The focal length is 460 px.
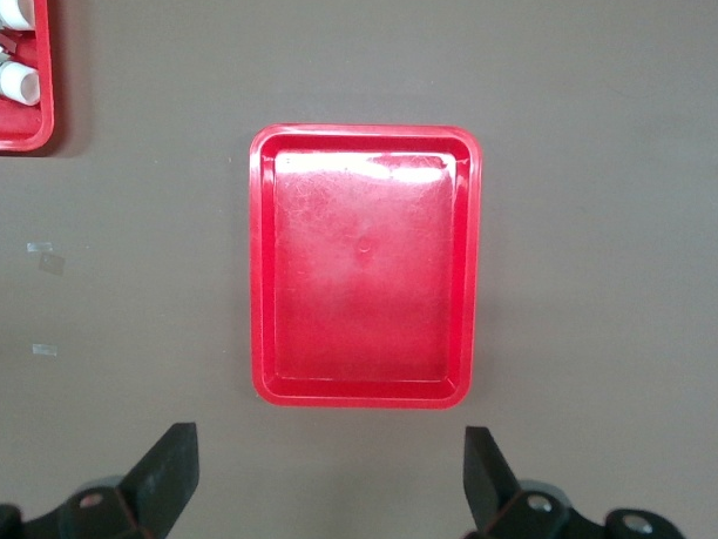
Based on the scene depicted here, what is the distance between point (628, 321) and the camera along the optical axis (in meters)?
0.556

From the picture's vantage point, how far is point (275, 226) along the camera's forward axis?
1.809 feet

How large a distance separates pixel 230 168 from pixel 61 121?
21.0 centimetres

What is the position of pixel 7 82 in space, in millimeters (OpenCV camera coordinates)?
(-382, -203, 495)

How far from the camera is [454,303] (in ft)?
1.803

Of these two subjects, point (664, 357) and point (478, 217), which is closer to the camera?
point (478, 217)

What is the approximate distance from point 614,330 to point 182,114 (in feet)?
1.933

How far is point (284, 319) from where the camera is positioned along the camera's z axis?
1.851 ft

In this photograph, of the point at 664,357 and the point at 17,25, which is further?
the point at 664,357

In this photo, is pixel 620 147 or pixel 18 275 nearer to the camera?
pixel 620 147

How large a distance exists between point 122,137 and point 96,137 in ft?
0.103

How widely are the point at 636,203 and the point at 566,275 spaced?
0.390ft

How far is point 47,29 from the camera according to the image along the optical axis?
0.509 metres

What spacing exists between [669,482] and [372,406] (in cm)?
40.5

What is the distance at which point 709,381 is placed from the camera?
562mm

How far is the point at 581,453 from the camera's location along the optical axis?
1.895 ft

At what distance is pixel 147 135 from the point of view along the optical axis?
544 millimetres

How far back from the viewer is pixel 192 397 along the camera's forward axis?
58.2 centimetres

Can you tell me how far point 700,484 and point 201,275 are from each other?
27.38 inches

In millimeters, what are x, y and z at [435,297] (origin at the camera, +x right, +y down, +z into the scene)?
(94, 35, 557)

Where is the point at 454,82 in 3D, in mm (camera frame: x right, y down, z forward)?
(112, -218, 528)
